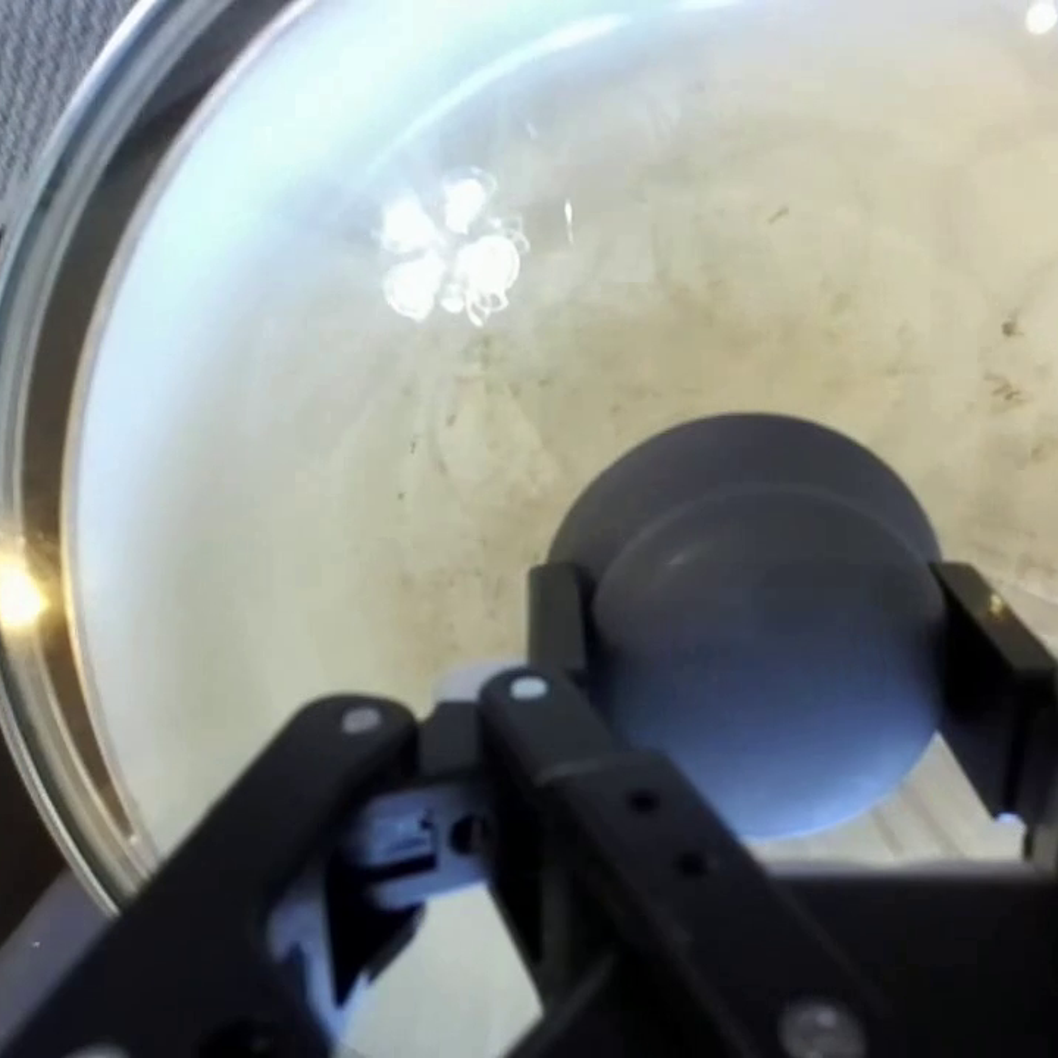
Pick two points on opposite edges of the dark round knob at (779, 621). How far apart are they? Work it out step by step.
Physical span ≈ 6.3 cm
Endpoints: (604, 472), (926, 747)
Span in pixels = √((926 − 604)² + (747 − 472)²) = 423 px
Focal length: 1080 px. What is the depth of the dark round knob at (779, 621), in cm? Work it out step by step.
Distance = focal length × physical span ÷ span in pixels = 1080 × 6.3 ÷ 423 = 16.1 cm
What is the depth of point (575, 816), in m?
0.095
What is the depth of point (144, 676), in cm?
21.1
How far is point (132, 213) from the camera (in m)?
0.188
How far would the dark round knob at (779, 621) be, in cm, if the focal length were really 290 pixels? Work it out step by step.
Distance = focal length × physical span ÷ span in pixels = 290 × 6.3 ÷ 423 = 4.3 cm
